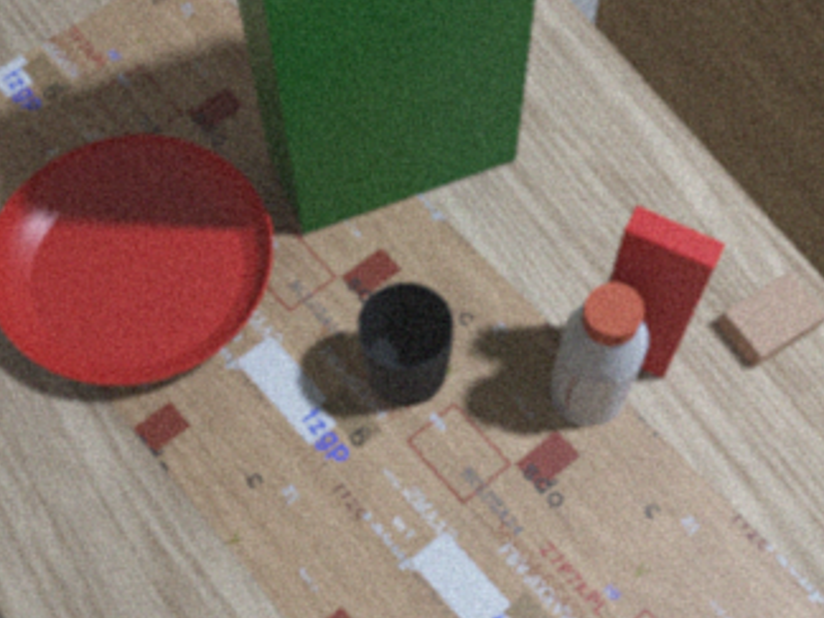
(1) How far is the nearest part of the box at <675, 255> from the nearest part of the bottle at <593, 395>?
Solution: Around 6 millimetres
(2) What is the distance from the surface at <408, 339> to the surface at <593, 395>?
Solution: Around 120 millimetres
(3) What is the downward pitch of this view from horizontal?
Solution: Around 62 deg
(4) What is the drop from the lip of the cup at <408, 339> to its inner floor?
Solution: Around 50 millimetres
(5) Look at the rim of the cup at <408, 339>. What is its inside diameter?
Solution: Around 51 millimetres
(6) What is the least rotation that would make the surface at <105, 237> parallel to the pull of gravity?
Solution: Around 90 deg
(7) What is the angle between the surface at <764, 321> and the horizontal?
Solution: Around 0 deg
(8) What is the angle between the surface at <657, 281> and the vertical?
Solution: Around 0 deg
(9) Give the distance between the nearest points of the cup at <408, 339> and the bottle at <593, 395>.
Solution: Around 58 millimetres
